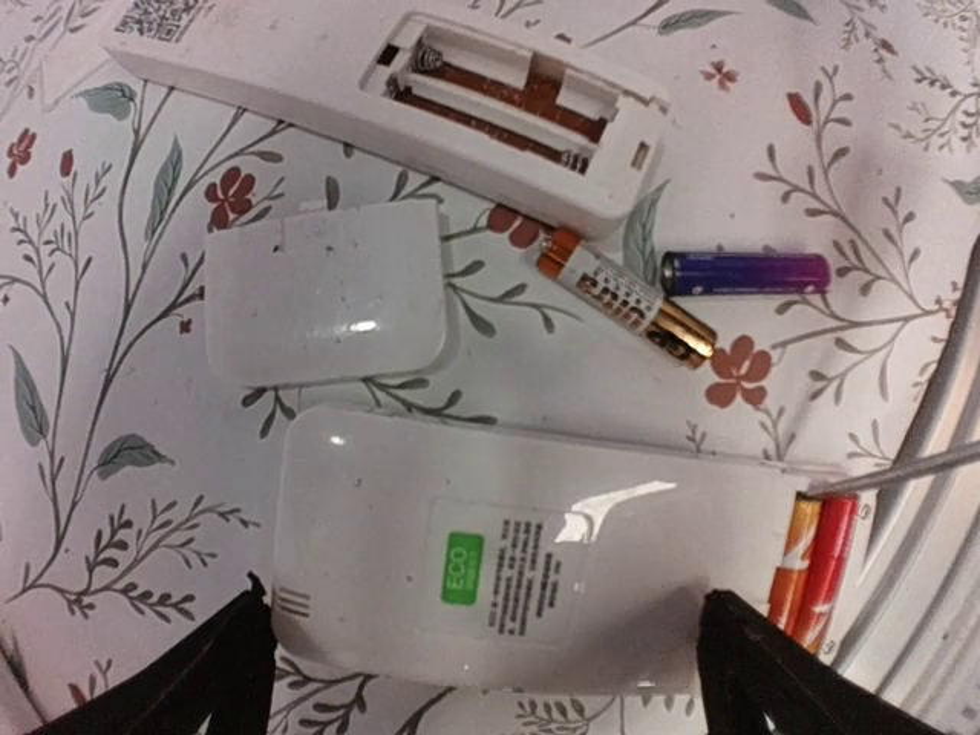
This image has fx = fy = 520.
Direction to move the gripper sideways, away from the purple battery @ x=689, y=274: left.
For the gold battery @ x=676, y=329 to be centred across the width of the image, it must move to the left.
